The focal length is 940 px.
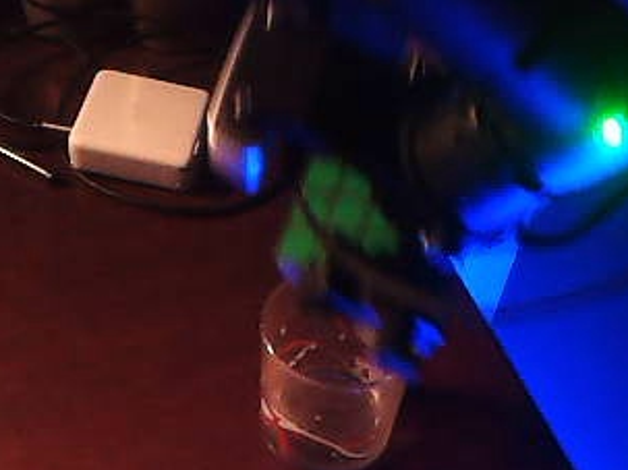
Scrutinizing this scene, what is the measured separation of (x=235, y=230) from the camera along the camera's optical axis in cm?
63.1

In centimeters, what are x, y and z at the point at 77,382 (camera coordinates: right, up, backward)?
(-13.2, -8.3, -54.0)

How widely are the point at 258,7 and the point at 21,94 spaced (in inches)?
14.88

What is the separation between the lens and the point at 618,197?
33.1 centimetres

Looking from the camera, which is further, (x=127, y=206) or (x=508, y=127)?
(x=127, y=206)

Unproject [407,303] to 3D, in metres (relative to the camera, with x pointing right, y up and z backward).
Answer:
(0.037, -0.027, -0.369)

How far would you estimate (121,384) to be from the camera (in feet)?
1.775

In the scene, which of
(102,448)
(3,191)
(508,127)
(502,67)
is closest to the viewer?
(502,67)

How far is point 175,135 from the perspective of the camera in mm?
647

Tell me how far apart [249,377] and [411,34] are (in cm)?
29.8

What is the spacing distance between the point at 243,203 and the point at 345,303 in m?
0.283

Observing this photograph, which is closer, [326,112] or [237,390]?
[326,112]

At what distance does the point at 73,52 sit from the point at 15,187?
14.6cm

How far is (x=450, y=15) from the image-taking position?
0.285 m

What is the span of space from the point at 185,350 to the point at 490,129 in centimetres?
28.2

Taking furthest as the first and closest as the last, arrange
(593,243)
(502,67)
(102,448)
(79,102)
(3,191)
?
(593,243) → (79,102) → (3,191) → (102,448) → (502,67)

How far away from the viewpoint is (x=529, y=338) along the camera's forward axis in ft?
5.335

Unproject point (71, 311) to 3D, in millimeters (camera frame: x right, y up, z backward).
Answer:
(-143, -46, -574)

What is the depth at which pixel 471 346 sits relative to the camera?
0.579 metres

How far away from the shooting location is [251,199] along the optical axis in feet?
2.141

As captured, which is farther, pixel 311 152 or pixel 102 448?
pixel 102 448

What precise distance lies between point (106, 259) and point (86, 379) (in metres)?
0.091

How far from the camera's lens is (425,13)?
28.7 cm
